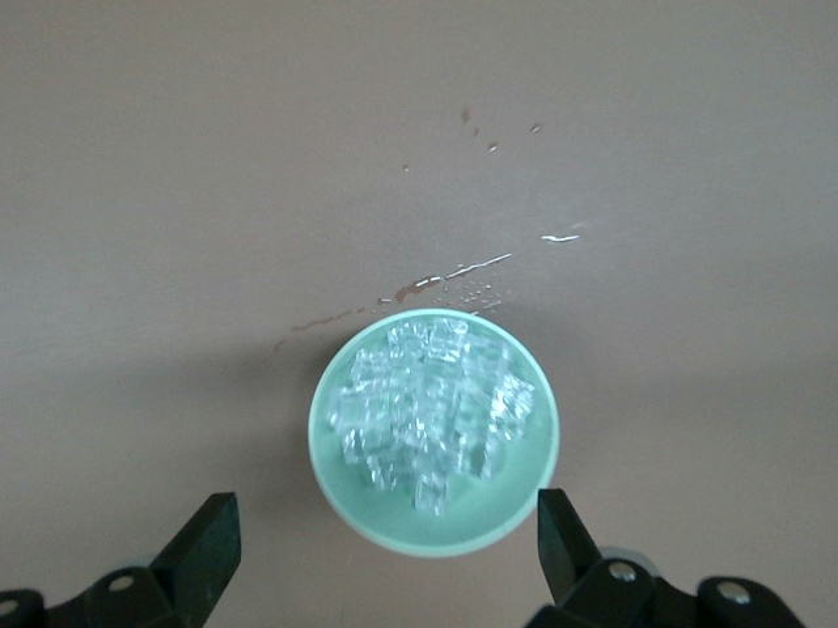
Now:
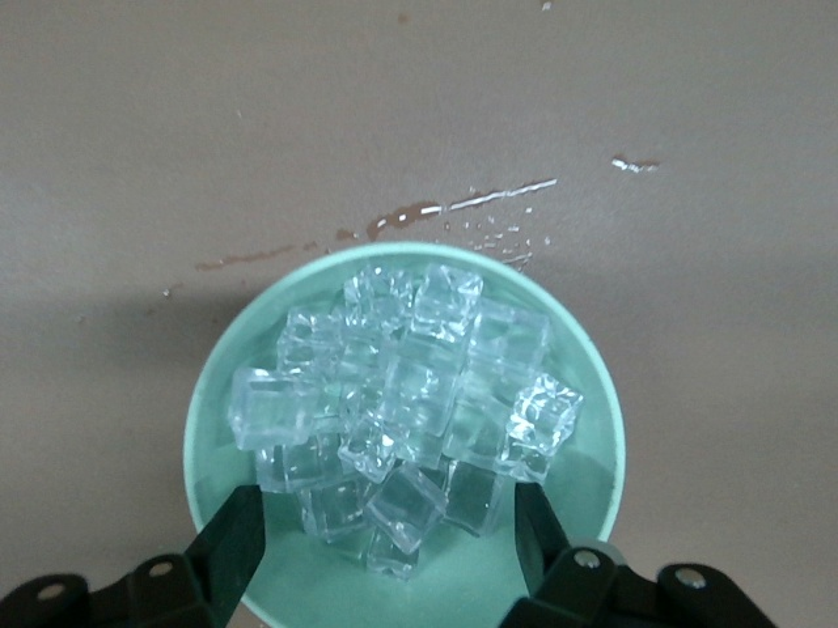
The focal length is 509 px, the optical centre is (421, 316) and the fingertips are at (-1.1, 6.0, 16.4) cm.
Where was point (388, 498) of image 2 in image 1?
[425, 459]
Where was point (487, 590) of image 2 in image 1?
[490, 512]
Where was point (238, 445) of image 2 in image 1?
[336, 432]
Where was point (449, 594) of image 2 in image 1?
[467, 517]
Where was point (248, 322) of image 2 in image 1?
[336, 362]
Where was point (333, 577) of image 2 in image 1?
[397, 511]
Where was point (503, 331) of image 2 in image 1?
[482, 352]
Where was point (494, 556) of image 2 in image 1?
[492, 491]
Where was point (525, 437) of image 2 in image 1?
[503, 415]
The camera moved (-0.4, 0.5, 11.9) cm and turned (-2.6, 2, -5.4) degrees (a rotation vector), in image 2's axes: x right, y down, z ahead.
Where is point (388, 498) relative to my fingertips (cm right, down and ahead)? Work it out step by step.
Match in image 1: (425, 459)
Lens distortion: small
Corrected for the turn = (425, 459) rotated by (2.6, -2, 5.4) degrees = (395, 433)
Parallax in y = 433 − 498 = -65 px
Pixels from centre = 433 − 316 = 117 px
Depth = (focal length × move down − pixels from centre × move ahead) / parallax = (509 × 0.5 − 117 × 11.9) / (-65) = (254.5 − 1392.3) / (-65) = -1137.8 / (-65) = 17.5 cm
Right of the camera = (x − centre x) × depth / focal length = (388 − 421) × 17.5 / 509 = -1.1 cm
Down from the camera = (y − centre y) × depth / focal length = (498 − 316) × 17.5 / 509 = 6.3 cm
From the fingertips = (right, down, depth) − fingertips = (-1.1, 6.3, 17.5) − (-1.1, 6.0, 16.4) = (0.0, 0.3, 1.1) cm
Would the fingertips close on that exact spot? maybe
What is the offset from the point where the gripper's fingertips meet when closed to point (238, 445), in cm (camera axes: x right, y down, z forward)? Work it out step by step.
Match in image 1: (336, 432)
Lens distortion: small
Corrected for the turn = (336, 432) rotated by (2.6, -2, 5.4) degrees = (309, 399)
Parallax in x = 309 − 238 = 71 px
Pixels from centre = 309 − 421 = -112 px
Depth = (focal length × move right − pixels from centre × move ahead) / parallax = (509 × (-0.4) − (-112) × 11.9) / 71 = (-203.6 − (-1332.8)) / 71 = 1129.2 / 71 = 15.9 cm
Right of the camera = (x − centre x) × depth / focal length = (238 − 421) × 15.9 / 509 = -5.7 cm
Down from the camera = (y − centre y) × depth / focal length = (445 − 316) × 15.9 / 509 = 4.0 cm
From the fingertips = (right, down, depth) − fingertips = (-5.7, 4.0, 15.9) − (-1.1, 6.0, 16.4) = (-4.6, -2.0, -0.5) cm
Would the fingertips close on that exact spot? no
